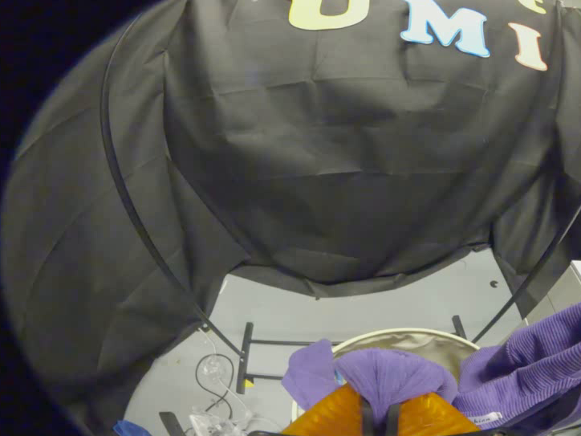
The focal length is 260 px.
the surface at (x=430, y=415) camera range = 0.067 m.
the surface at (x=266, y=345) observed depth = 0.955 m.
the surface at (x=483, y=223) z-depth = 0.853 m.
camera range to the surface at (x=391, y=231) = 0.892 m.
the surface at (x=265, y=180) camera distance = 0.885 m.
